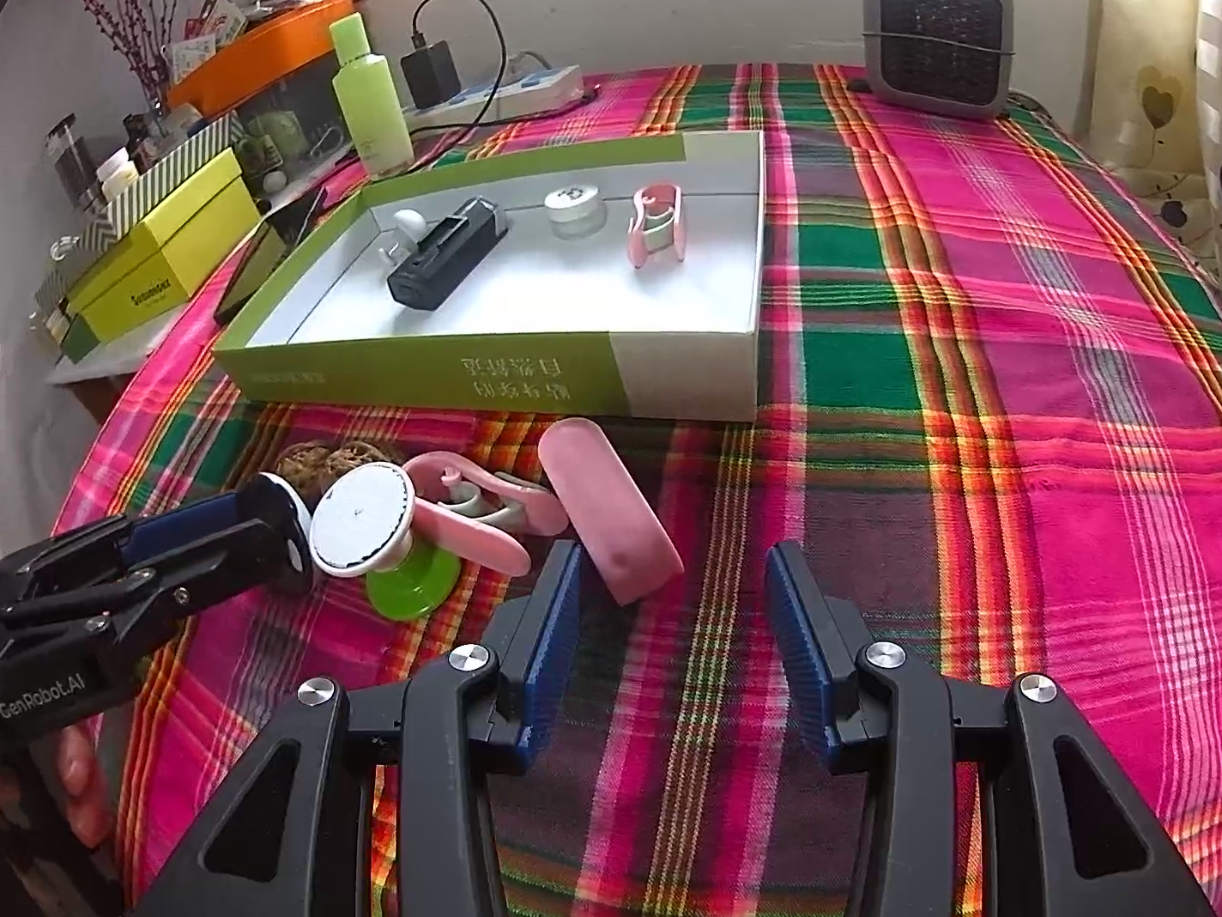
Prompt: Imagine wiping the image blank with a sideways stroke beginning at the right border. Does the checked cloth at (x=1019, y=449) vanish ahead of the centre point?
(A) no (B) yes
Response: B

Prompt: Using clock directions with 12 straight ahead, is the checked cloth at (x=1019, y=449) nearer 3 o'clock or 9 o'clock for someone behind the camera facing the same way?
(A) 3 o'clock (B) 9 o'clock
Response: A

